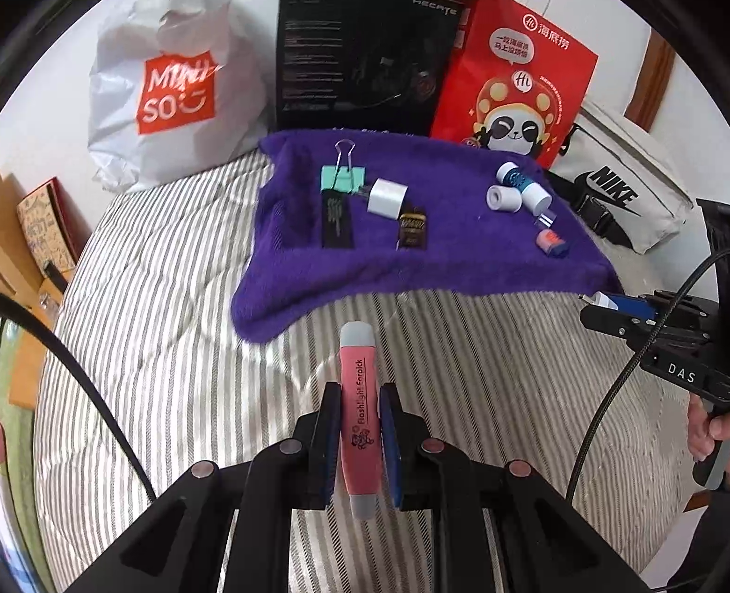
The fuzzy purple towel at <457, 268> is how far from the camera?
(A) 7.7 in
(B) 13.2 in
(A) 7.7 in
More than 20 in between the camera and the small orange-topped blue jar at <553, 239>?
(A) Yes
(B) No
(B) No
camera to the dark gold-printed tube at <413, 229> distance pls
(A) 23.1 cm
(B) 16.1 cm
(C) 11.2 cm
(A) 23.1 cm
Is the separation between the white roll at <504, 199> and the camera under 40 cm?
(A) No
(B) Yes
(B) Yes
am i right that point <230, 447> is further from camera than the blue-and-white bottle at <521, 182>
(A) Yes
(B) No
(B) No
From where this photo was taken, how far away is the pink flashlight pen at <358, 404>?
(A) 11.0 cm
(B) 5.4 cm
(A) 11.0 cm
